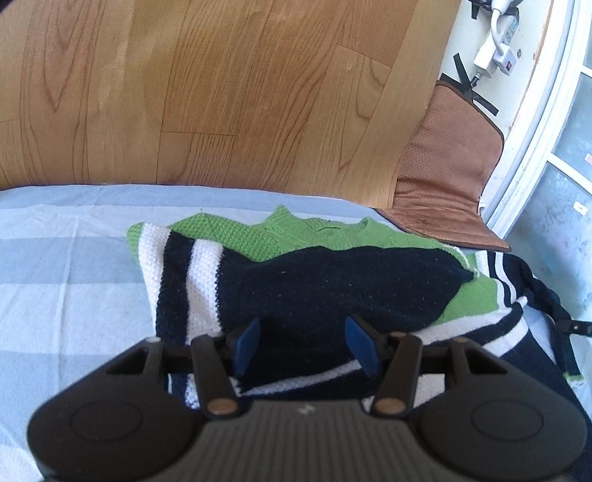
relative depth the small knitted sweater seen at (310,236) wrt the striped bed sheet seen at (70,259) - 9.8 cm
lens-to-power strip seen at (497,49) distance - 29.8 cm
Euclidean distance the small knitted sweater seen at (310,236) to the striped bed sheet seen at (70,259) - 21.5 cm
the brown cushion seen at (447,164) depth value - 46.4 cm
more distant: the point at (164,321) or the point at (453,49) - the point at (453,49)
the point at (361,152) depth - 39.2 cm
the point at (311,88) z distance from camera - 30.7 cm
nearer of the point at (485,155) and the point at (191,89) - the point at (191,89)
